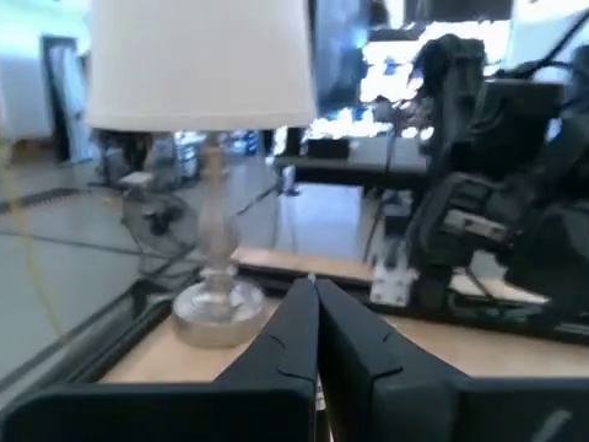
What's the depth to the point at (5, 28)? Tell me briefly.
Somewhere near 4576 millimetres.
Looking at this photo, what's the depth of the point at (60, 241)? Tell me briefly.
Approximately 3080 millimetres.
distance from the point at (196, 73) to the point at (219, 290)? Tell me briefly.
I get 283 millimetres.
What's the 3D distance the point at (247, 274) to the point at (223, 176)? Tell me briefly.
227 millimetres
